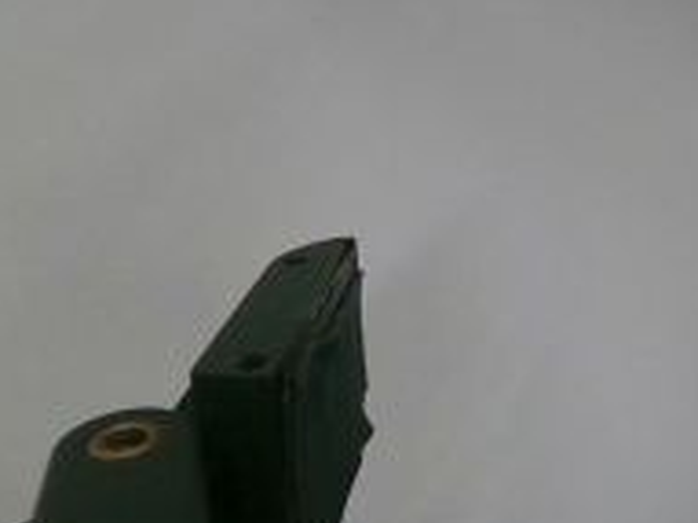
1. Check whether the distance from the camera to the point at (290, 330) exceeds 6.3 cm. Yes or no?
yes
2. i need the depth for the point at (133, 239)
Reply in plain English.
Maybe 20.3 cm.
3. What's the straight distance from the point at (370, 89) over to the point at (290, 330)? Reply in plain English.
14.8 cm or so.
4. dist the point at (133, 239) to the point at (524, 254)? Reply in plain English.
Estimated: 9.6 cm.
